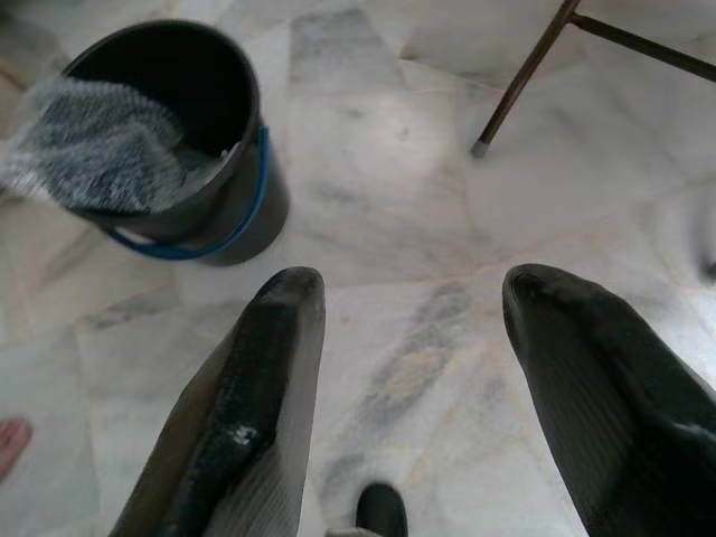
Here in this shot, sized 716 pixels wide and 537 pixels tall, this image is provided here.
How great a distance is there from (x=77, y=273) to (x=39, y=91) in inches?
14.56

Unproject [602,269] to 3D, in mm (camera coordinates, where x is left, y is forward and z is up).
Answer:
(-411, 754, -13)

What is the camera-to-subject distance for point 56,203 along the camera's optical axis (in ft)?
1.586

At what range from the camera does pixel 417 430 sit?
0.662 meters

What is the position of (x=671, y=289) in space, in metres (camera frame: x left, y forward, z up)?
(-0.519, 0.741, -0.046)

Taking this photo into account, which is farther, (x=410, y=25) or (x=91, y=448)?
(x=410, y=25)

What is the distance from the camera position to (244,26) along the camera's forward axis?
87.1 centimetres

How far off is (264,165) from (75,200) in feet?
0.685

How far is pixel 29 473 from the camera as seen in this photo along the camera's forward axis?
69.6cm

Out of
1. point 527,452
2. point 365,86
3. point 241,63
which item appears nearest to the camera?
point 241,63

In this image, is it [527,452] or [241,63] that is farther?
[527,452]

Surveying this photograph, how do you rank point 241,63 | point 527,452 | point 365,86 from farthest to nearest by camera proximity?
point 365,86 > point 527,452 > point 241,63

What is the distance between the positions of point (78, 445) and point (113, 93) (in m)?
0.532

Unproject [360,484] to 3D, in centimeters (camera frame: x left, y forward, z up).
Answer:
(-0.6, 63.9, -31.7)

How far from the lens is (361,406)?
2.207ft

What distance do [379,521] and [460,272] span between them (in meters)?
0.379

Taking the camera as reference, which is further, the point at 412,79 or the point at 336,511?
the point at 412,79

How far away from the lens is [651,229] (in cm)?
78.3

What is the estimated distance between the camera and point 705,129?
83.1 centimetres

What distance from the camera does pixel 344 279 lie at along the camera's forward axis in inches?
28.84

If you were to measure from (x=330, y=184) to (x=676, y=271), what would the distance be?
1.976 ft

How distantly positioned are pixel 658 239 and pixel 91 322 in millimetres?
978

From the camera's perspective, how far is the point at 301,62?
33.50 inches
